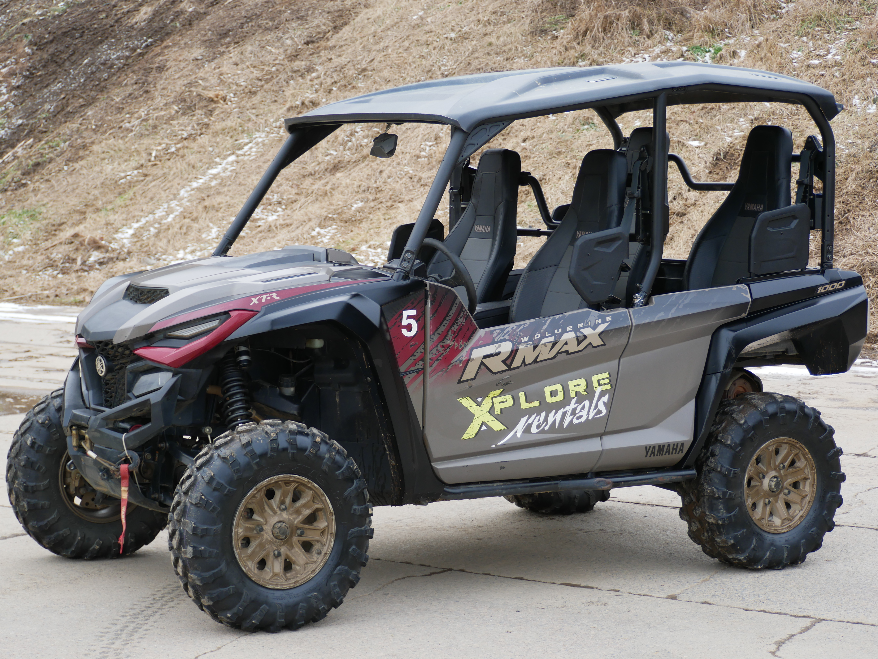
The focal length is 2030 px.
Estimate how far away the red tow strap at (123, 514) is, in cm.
730.1
